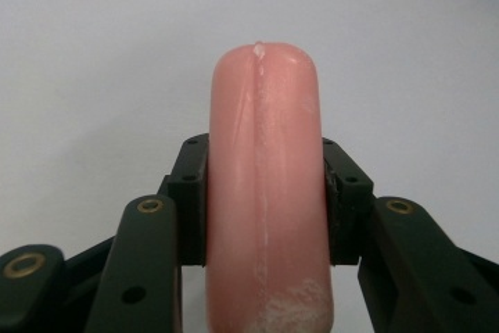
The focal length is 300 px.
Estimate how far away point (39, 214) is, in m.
0.151
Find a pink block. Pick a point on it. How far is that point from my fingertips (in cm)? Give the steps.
Where the fingertips would meet: pixel (251, 153), depth ~ 10.8 cm
Pink block: pixel (268, 267), depth ~ 7.3 cm
Forward = object depth - fingertip depth = 7.3 - 10.8 = -3.5 cm
Right of the fingertips ~ 0.2 cm
Down from the fingertips ~ 2.9 cm
Distance = sqrt(forward**2 + right**2 + down**2) = sqrt((-3.5)**2 + 0.2**2 + 2.9**2) = 4.5 cm
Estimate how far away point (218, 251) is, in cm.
7.9
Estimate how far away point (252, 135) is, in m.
0.083
